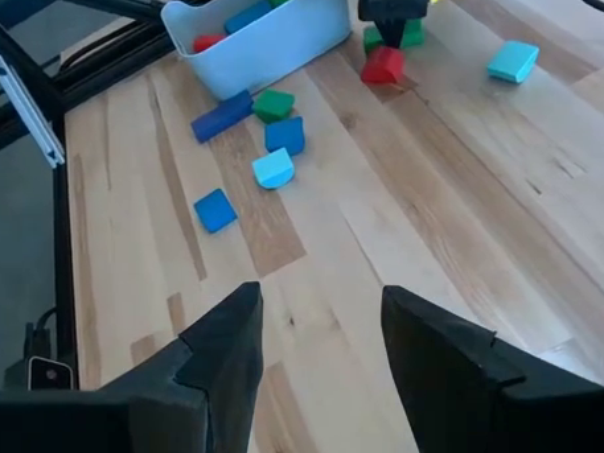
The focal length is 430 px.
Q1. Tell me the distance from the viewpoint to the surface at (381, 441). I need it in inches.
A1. About 10.9 inches from the camera.

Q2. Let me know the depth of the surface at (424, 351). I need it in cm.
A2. Approximately 8.0 centimeters.

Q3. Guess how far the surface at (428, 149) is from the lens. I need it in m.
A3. Maybe 0.384 meters.

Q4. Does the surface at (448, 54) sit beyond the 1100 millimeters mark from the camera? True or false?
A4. False.

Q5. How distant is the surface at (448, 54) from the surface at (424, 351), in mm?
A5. Straight line: 425 millimeters.

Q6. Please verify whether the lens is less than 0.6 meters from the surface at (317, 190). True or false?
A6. True.

